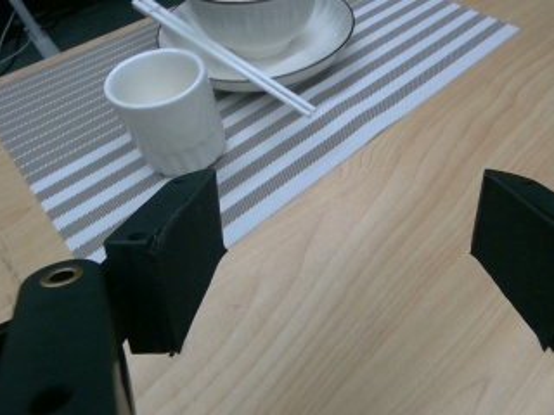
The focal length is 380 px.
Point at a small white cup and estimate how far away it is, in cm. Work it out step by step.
Pixel: (167, 108)
Endpoints: (126, 125), (213, 96)
Size in the image = √((213 − 126)² + (125 − 96)²) = 92 px
Physical size ≈ 5.7 cm
Distance from the camera = focal length × physical size ÷ size in the image = 380 × 5.7 ÷ 92 = 23.5 cm
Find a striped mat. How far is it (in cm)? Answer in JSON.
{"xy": [71, 165], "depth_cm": 29.0}
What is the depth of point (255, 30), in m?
0.30
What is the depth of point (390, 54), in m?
0.36
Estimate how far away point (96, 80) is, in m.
0.35
